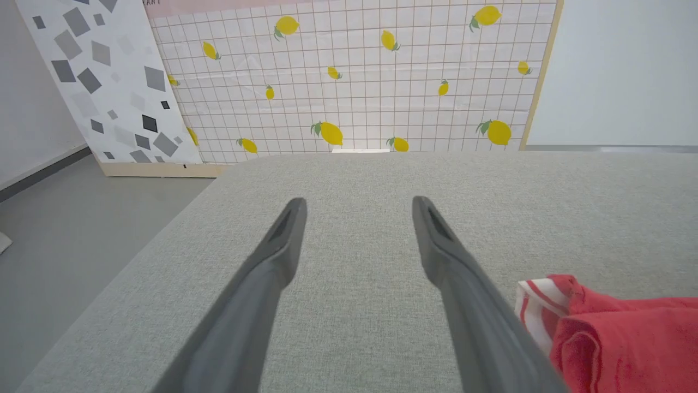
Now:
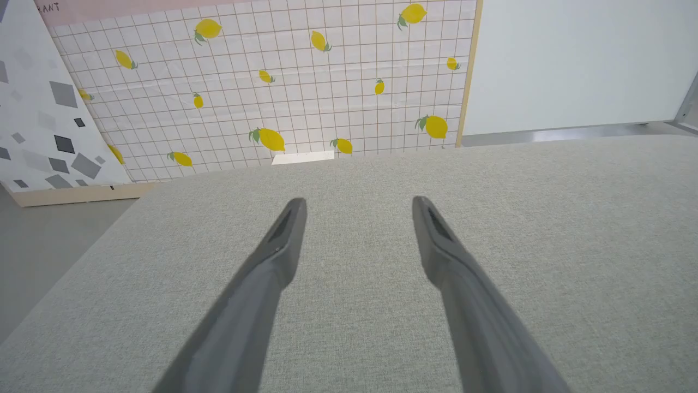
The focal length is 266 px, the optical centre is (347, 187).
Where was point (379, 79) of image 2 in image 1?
[444, 81]
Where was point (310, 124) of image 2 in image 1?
[369, 121]
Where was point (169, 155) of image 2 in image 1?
[238, 141]
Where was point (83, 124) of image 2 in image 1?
[168, 107]
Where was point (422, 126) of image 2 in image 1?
[483, 131]
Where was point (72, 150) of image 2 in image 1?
[155, 130]
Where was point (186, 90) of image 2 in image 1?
[260, 82]
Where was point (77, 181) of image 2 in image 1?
[156, 157]
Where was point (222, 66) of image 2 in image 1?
[295, 61]
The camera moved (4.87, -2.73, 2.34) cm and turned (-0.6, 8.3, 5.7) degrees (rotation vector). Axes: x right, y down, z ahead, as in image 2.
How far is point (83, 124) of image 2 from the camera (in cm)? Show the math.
Same point in image 1: (168, 107)
Lens distortion: too large to triangulate
Estimated depth ≈ 89.7 cm
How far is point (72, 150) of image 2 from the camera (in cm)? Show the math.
Same point in image 1: (155, 130)
Lens distortion: too large to triangulate
Estimated depth ≈ 95.3 cm
